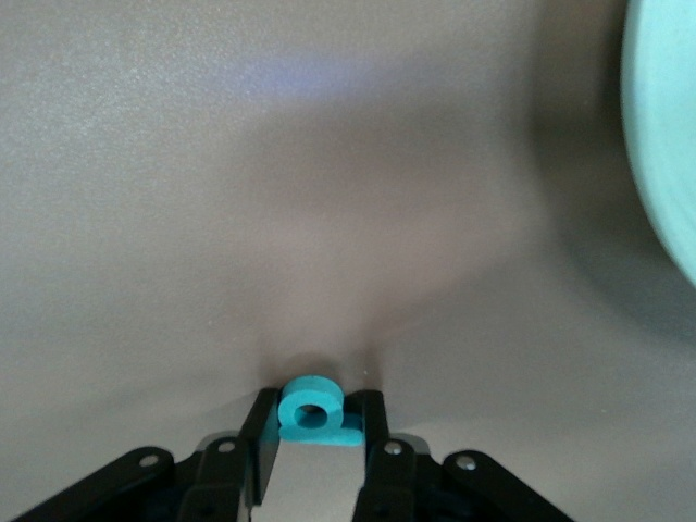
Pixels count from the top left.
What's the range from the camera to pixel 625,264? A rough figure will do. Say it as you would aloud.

Fourteen centimetres

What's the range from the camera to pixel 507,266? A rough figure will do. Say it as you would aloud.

Fourteen centimetres

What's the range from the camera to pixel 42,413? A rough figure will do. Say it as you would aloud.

Sixteen centimetres

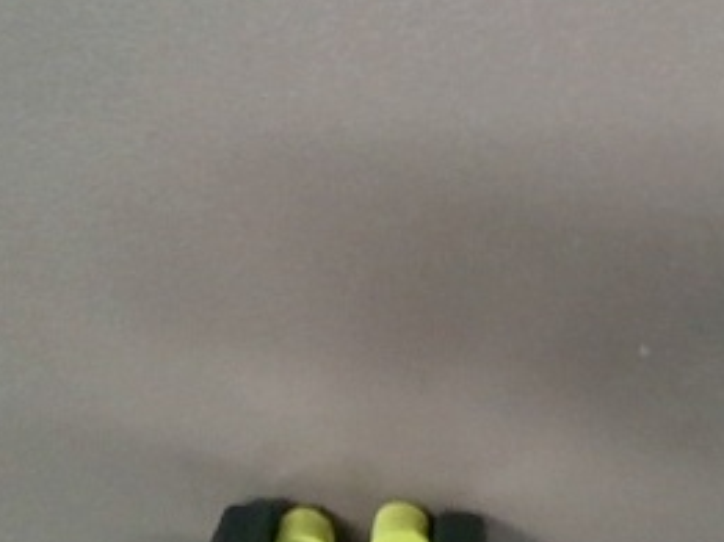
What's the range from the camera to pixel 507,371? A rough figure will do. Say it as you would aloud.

Fifteen centimetres

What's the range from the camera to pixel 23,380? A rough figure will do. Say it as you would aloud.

Sixteen centimetres

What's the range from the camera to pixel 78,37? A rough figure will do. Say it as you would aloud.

Fifteen centimetres

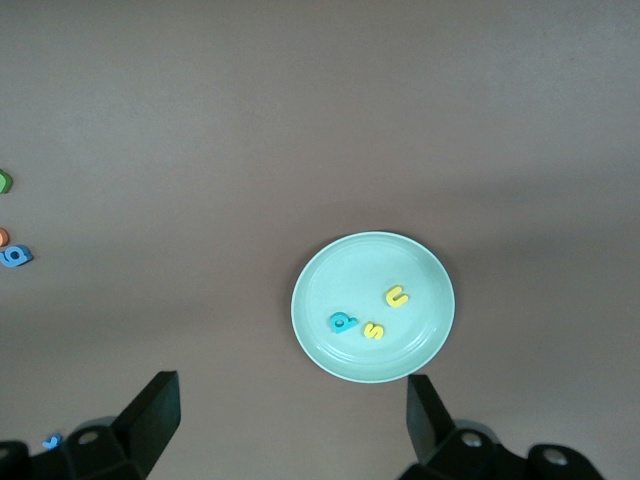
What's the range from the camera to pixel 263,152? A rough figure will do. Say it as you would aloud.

Forty-five centimetres

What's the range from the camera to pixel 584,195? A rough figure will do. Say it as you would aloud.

Forty-five centimetres

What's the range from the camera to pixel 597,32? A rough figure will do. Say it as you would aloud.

Forty-one centimetres

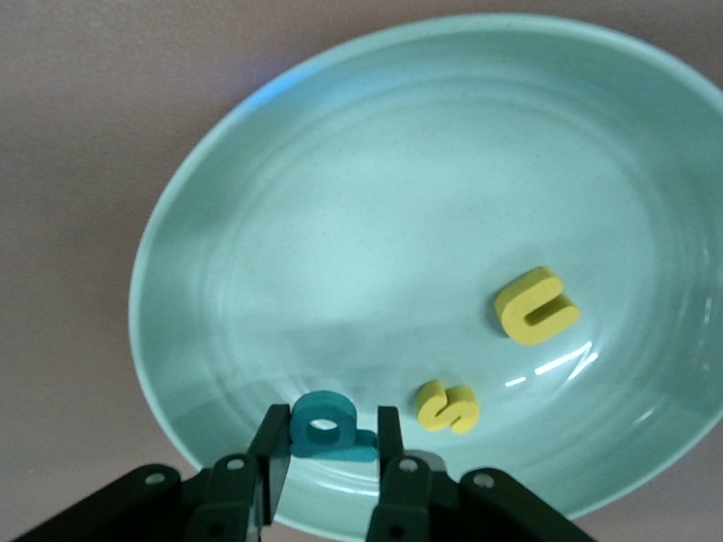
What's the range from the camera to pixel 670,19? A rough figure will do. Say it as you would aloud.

Twelve centimetres

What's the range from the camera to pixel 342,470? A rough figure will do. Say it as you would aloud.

Eighteen centimetres

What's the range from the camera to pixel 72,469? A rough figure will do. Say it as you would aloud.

Nineteen centimetres

